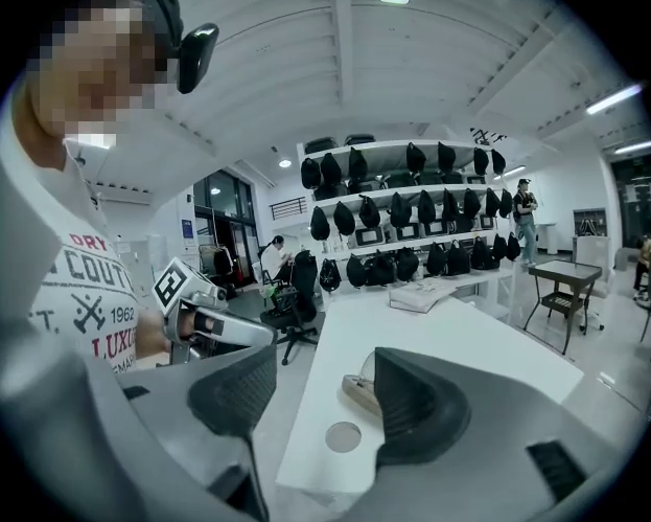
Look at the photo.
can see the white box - Yes
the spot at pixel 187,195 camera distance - 2.98 meters
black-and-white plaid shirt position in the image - Black-and-white plaid shirt not found
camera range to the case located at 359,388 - 0.22 meters
